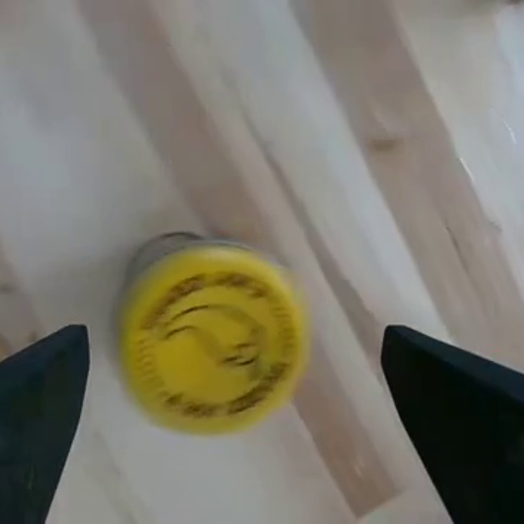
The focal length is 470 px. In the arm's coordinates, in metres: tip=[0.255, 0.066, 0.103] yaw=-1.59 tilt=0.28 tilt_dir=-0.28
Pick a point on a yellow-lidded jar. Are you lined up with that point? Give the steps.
Yellow-lidded jar: at (211, 335)
Going straight down, the gripper lands at: (233, 337)
Gap right in the image ≈ -0.006 m
Gap up in the image ≈ 0.000 m
Image right, in the arm's axes = (cos(yaw), sin(yaw)) = (cos(-1.59), sin(-1.59)) = (-0.019, -1.000)
Image up, in the arm's axes = (-sin(yaw), cos(yaw)) = (1.000, -0.019)
Move = gap right · image right + gap up · image up = -0.006 · (-0.019, -1.000) + 0.000 · (1.000, -0.019) = (0.000, 0.006) m
New position = tip + move = (0.255, 0.066) + (0.000, 0.006) = (0.255, 0.072) m
Length of the move = √(0.000² + 0.006²) = 0.006 m
Lined up (within 0.02 m)? 0.006 < 0.02, so yes
